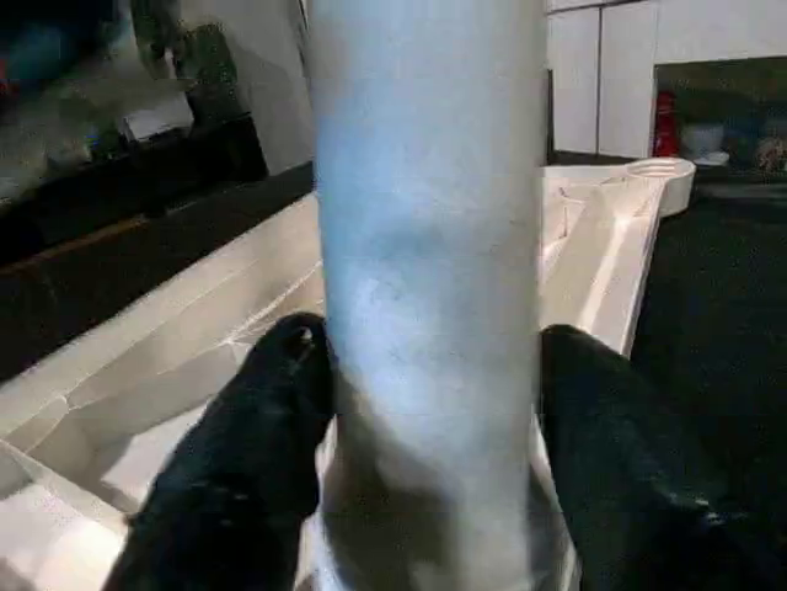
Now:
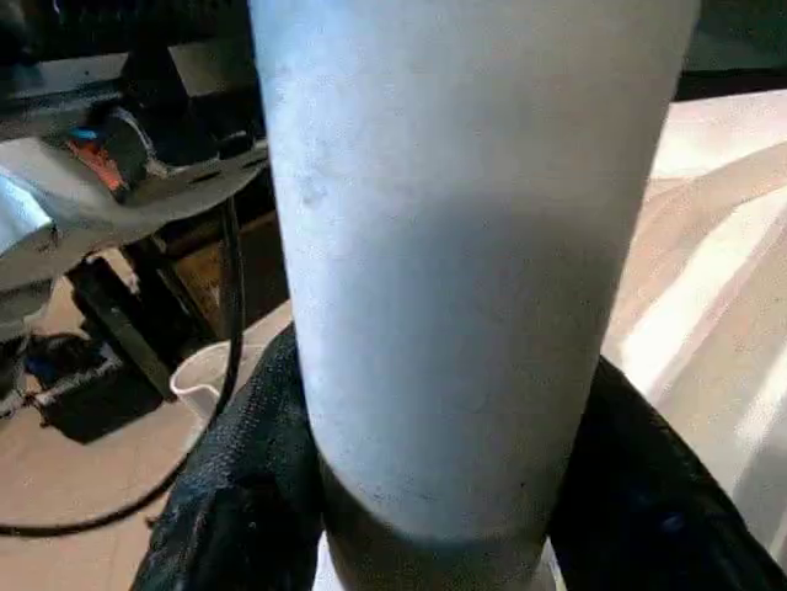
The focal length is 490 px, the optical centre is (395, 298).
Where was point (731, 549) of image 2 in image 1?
on the gripper
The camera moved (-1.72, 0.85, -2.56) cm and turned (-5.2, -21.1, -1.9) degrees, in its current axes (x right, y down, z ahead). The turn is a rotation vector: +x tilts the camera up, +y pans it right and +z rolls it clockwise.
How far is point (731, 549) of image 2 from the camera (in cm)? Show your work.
Match in image 1: it moves with the camera, so can't triangulate
Depth by eye ≈ 5.7 cm
